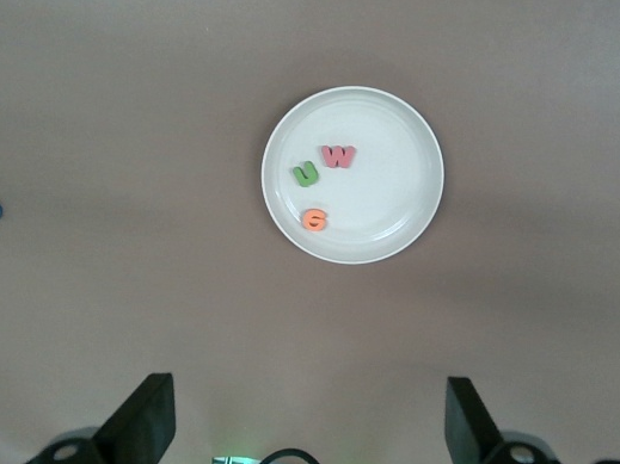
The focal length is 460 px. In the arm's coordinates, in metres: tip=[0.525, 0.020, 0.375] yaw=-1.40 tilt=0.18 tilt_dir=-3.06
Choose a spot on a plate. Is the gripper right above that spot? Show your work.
Plate: at (354, 172)
Spot straight below the gripper: (336, 174)
Error right in the picture ≈ 0.020 m
Error up in the picture ≈ 0.003 m
Picture right, in the arm's axes = (cos(yaw), sin(yaw)) = (cos(-1.40), sin(-1.40)) = (0.170, -0.985)
Picture up, in the arm's axes = (-sin(yaw), cos(yaw)) = (0.985, 0.170)
Move = error right × picture right + error up × picture up = 0.020 × (0.170, -0.985) + 0.003 × (0.985, 0.170) = (0.006, -0.019) m
New position = tip + move = (0.525, 0.020) + (0.006, -0.019) = (0.531, 0.001) m
Distance to move = √(0.006² + (-0.019)²) = 0.01992 m
Lined up (within 0.02 m)? 0.01992 < 0.02, so yes
